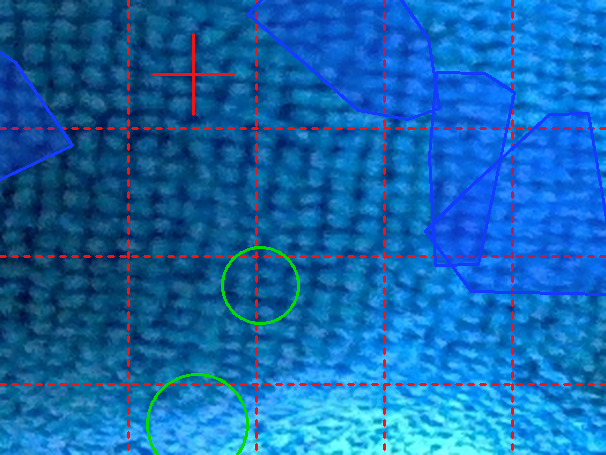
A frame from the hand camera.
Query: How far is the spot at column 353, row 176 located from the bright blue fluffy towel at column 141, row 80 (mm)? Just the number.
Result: 18
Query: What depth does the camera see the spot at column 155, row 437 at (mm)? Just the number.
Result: 70
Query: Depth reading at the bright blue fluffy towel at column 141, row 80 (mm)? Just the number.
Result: 60
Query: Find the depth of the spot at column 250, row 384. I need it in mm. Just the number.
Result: 69
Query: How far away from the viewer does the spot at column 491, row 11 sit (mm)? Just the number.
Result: 65
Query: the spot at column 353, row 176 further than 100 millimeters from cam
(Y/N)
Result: N
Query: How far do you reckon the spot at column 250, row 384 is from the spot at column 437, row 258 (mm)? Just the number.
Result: 19
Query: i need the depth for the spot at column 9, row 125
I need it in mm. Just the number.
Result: 58
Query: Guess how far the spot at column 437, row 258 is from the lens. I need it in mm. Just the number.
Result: 69
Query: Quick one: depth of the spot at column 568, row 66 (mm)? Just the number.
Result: 67
